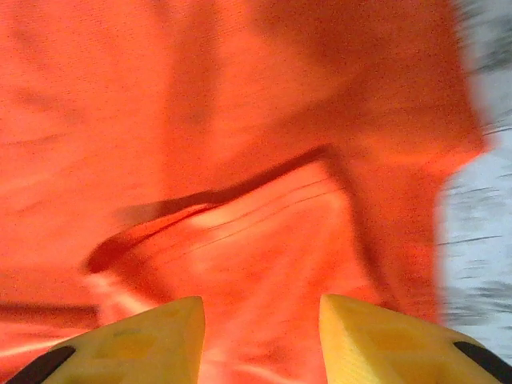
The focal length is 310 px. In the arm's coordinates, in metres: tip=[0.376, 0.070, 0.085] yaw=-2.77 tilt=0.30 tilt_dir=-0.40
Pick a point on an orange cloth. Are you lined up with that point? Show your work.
Orange cloth: at (139, 102)
Spot straight below the gripper: (290, 228)
Offset right in the image ≈ -0.080 m
Offset up in the image ≈ 0.065 m
Image right, in the arm's axes = (cos(yaw), sin(yaw)) = (cos(-2.77), sin(-2.77)) = (-0.932, -0.363)
Image up, in the arm's axes = (-sin(yaw), cos(yaw)) = (0.363, -0.932)
Move = offset right × image right + offset up × image up = -0.080 × (-0.932, -0.363) + 0.065 × (0.363, -0.932) = (0.098, -0.032) m
Target = tip + move = (0.376, 0.070) + (0.098, -0.032) = (0.474, 0.038) m
Length of the move = √(0.098² + (-0.032)²) = 0.103 m
Lined up (within 0.02 m)? 0.103 ≥ 0.02, so no
